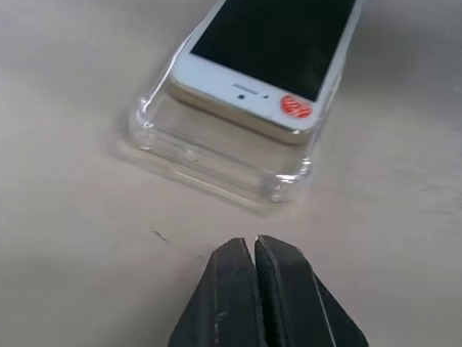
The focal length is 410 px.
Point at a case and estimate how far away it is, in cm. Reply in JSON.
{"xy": [199, 149], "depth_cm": 13.0}
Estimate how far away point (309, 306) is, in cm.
6.7
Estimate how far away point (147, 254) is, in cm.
10.7
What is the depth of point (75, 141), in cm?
12.3
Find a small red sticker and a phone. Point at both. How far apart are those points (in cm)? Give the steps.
Small red sticker: at (292, 106), depth: about 13.7 cm
Phone: at (261, 63), depth: about 14.5 cm
Difference across the image: about 2.0 cm
Depth difference = 14.5 - 13.7 = 0.8 cm
Distance = sqrt(difference across the image^2 + depth difference^2) = sqrt(2.0^2 + 0.8^2) = 2.2 cm
